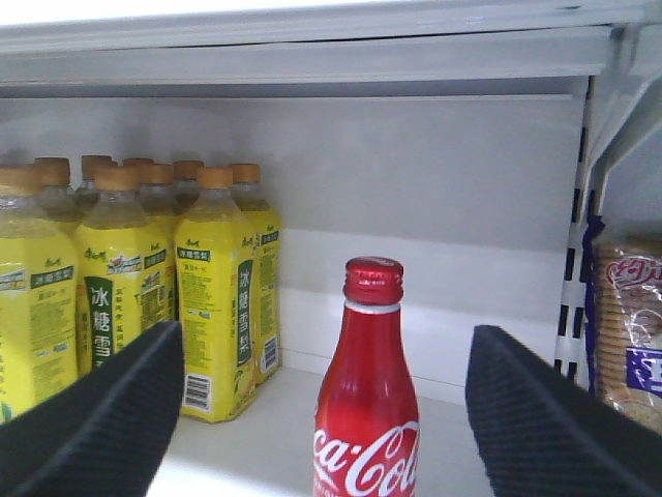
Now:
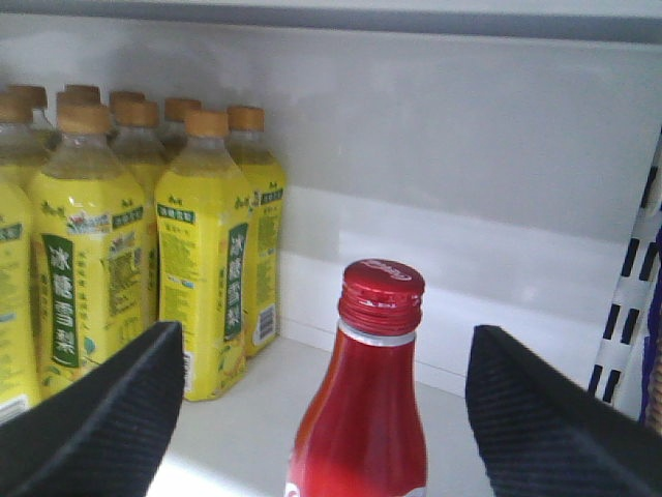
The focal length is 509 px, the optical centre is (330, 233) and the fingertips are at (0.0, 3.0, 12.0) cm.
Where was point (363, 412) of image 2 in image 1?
[367, 365]
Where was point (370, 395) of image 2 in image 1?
[371, 351]
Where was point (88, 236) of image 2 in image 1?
[125, 275]
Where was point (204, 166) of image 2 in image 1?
[215, 212]
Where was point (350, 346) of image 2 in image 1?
[354, 317]
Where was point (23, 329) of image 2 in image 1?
[71, 358]
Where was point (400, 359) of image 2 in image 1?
[391, 324]
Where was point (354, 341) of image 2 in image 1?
[356, 313]
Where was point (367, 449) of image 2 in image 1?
[372, 392]
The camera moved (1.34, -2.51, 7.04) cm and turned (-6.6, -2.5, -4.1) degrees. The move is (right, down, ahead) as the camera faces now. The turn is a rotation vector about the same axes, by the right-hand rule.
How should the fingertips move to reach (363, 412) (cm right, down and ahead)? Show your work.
In image 1: (367, 365)
Lens distortion: small
With the camera's turn undone = (367, 365) rotated by (6.6, 2.5, 4.1) degrees = (381, 307)
Disparity in y = 307 - 412 = -105 px
Pixels from centre = 307 - 233 = 74 px
Depth = (focal length × move down - pixels from centre × move ahead) / disparity = (509 × (-2.51) - 74 × 7.04) / (-105) = (-1277.59 - 520.96) / (-105) = -1798.55 / (-105) = 17.1 cm
Right of the camera = (x - centre x) × depth / focal length = (363 - 330) × 17.1 / 509 = 1.1 cm
Down from the camera = (y - centre y) × depth / focal length = (412 - 233) × 17.1 / 509 = 6.0 cm
Offset = (right, down, depth) - fingertips = (1.1, 6.0, 17.1) - (0.0, 3.0, 12.0) = (1.1, 3.0, 5.1) cm
Between the fingers? no
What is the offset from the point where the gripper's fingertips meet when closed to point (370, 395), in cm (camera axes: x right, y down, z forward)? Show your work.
In image 1: (371, 351)
Lens distortion: small
With the camera's turn undone = (371, 351) rotated by (6.6, 2.5, 4.1) degrees = (386, 294)
Disparity in y = 294 - 395 = -101 px
Pixels from centre = 294 - 233 = 61 px
Depth = (focal length × move down - pixels from centre × move ahead) / disparity = (509 × (-2.51) - 61 × 7.04) / (-101) = (-1277.59 - 429.44) / (-101) = -1707.03 / (-101) = 16.9 cm
Right of the camera = (x - centre x) × depth / focal length = (370 - 330) × 16.9 / 509 = 1.3 cm
Down from the camera = (y - centre y) × depth / focal length = (395 - 233) × 16.9 / 509 = 5.4 cm
Offset = (right, down, depth) - fingertips = (1.3, 5.4, 16.9) - (0.0, 3.0, 12.0) = (1.3, 2.4, 4.9) cm
Between the fingers? no
